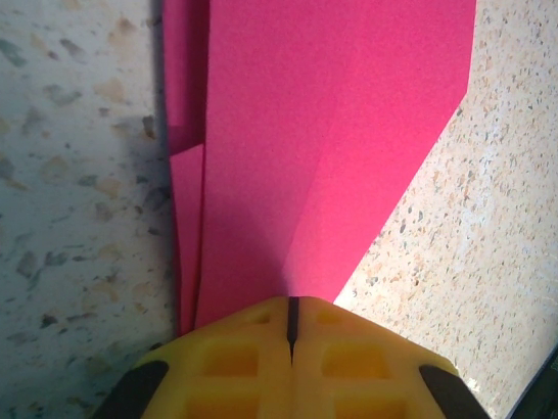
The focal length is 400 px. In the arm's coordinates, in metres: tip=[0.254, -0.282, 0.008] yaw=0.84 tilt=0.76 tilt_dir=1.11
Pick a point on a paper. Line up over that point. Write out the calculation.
Paper: pixel (340, 28)
Going straight down, the gripper lands at: (285, 314)
Offset right in the picture: about 0.013 m
Offset up in the picture: about 0.064 m
Picture right, in the arm's axes = (cos(yaw), sin(yaw)) = (cos(0.84), sin(0.84)) = (0.667, 0.745)
Picture up, in the arm's axes = (-sin(yaw), cos(yaw)) = (-0.745, 0.667)
Move = offset right * picture right + offset up * picture up = 0.013 * (0.667, 0.745) + 0.064 * (-0.745, 0.667) = (-0.039, 0.052) m
Goal = tip + move = (0.254, -0.282) + (-0.039, 0.052) = (0.215, -0.230) m
Distance to move = sqrt((-0.039)^2 + 0.052^2) = 0.065 m
Lined up before moving (within 0.02 m)? 0.065 >= 0.02, so no
